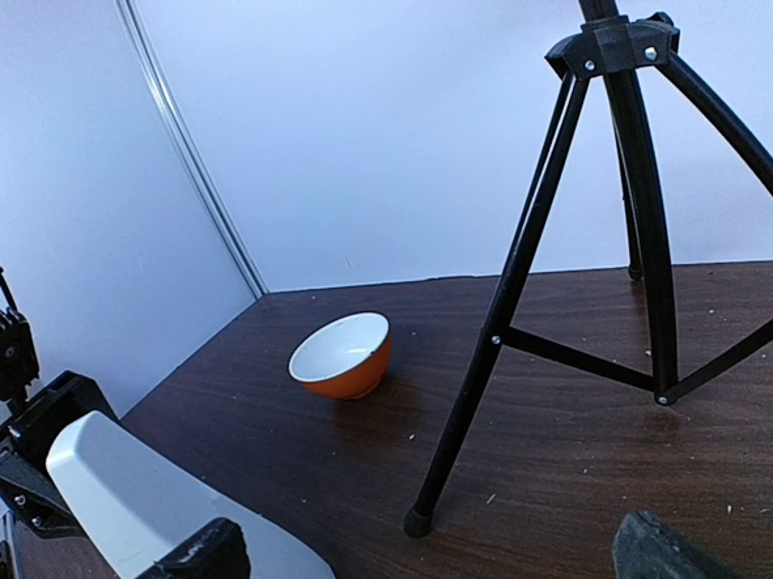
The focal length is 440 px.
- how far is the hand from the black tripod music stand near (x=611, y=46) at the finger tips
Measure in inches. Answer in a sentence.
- Measured from the fingertips, the black tripod music stand is 8.5 inches away.
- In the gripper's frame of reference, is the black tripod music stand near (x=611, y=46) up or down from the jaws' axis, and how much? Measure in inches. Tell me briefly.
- The gripper should go 5.3 inches up.
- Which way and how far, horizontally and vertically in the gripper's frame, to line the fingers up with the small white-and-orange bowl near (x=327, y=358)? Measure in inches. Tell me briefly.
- It's 4.4 inches to the left and 6.3 inches down.
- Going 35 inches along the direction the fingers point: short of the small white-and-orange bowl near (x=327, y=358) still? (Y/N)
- N
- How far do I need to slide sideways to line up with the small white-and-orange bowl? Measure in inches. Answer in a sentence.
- Seen from the wrist camera, the small white-and-orange bowl is offset from the fingertips by 4.4 inches to the left.
